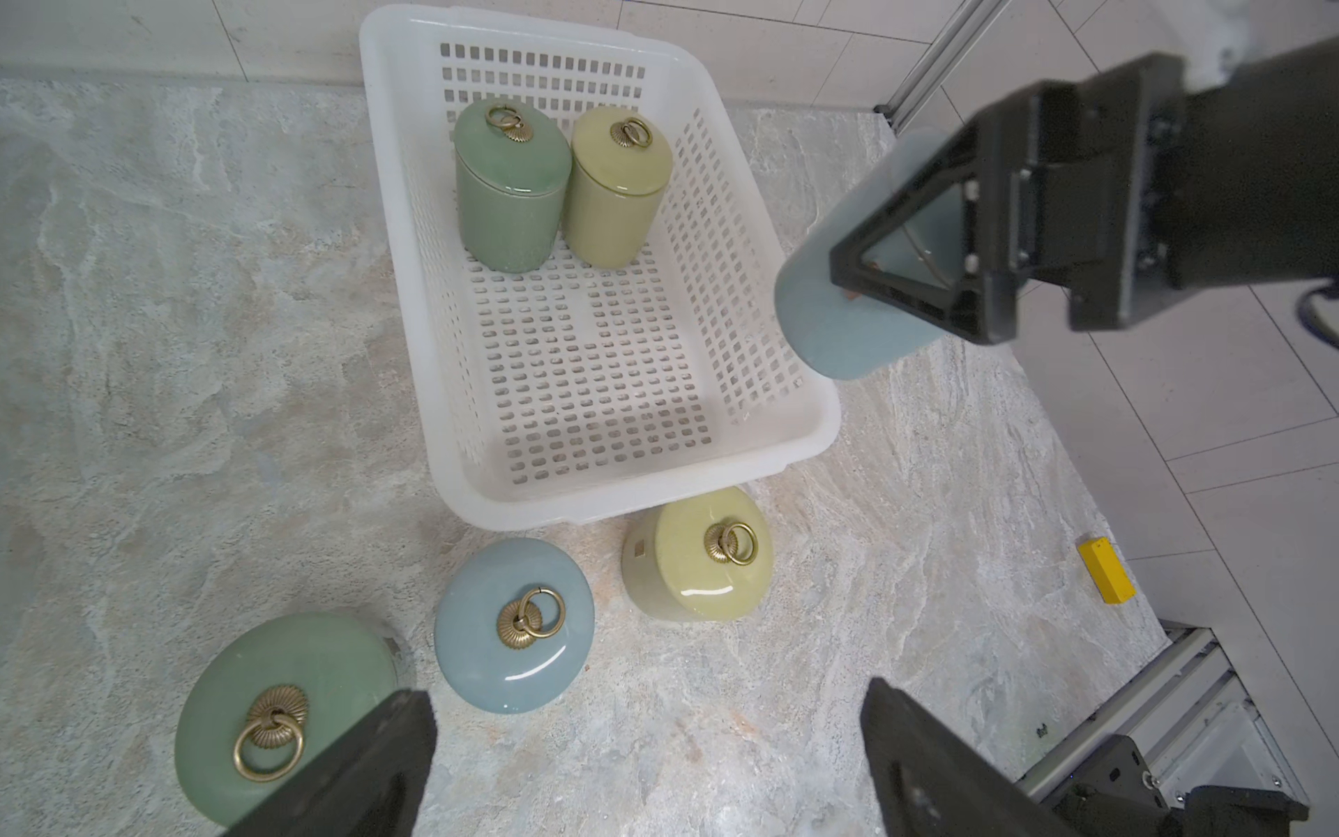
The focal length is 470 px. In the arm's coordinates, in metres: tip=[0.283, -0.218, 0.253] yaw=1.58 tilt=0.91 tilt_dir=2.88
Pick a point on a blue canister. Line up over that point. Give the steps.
Blue canister: pixel (513, 635)
Going straight down, the gripper lands at: (552, 669)
Error right in the picture ~ -0.020 m
Error up in the picture ~ 0.014 m
Picture right, in the arm's axes = (cos(yaw), sin(yaw)) = (cos(1.58), sin(1.58)) = (-0.009, 1.000)
Picture up, in the arm's axes = (-sin(yaw), cos(yaw)) = (-1.000, -0.009)
Move = error right * picture right + error up * picture up = -0.020 * (-0.009, 1.000) + 0.014 * (-1.000, -0.009) = (-0.014, -0.020) m
New position = tip + move = (0.283, -0.218) + (-0.014, -0.020) = (0.269, -0.238) m
Length of the move = sqrt((-0.014)**2 + (-0.020)**2) = 0.024 m
Lined up before moving (within 0.02 m)? 0.024 >= 0.02, so no
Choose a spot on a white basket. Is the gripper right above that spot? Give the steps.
White basket: pixel (611, 390)
Going straight down, the gripper lands at: (552, 669)
Error right in the picture ~ 0.043 m
Error up in the picture ~ 0.189 m
Picture right, in the arm's axes = (cos(yaw), sin(yaw)) = (cos(1.58), sin(1.58)) = (-0.009, 1.000)
Picture up, in the arm's axes = (-sin(yaw), cos(yaw)) = (-1.000, -0.009)
Move = error right * picture right + error up * picture up = 0.043 * (-0.009, 1.000) + 0.189 * (-1.000, -0.009) = (-0.189, 0.041) m
New position = tip + move = (0.283, -0.218) + (-0.189, 0.041) = (0.094, -0.177) m
Length of the move = sqrt((-0.189)**2 + 0.041**2) = 0.193 m
Lined up (within 0.02 m)? 0.193 >= 0.02, so no
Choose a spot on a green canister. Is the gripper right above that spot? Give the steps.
Green canister: pixel (513, 155)
Going straight down, the gripper lands at: (552, 669)
Error right in the picture ~ -0.050 m
Error up in the picture ~ 0.295 m
Picture right, in the arm's axes = (cos(yaw), sin(yaw)) = (cos(1.58), sin(1.58)) = (-0.009, 1.000)
Picture up, in the arm's axes = (-sin(yaw), cos(yaw)) = (-1.000, -0.009)
Move = error right * picture right + error up * picture up = -0.050 * (-0.009, 1.000) + 0.295 * (-1.000, -0.009) = (-0.295, -0.053) m
New position = tip + move = (0.283, -0.218) + (-0.295, -0.053) = (-0.012, -0.271) m
Length of the move = sqrt((-0.295)**2 + (-0.053)**2) = 0.300 m
Lined up (within 0.02 m)? 0.300 >= 0.02, so no
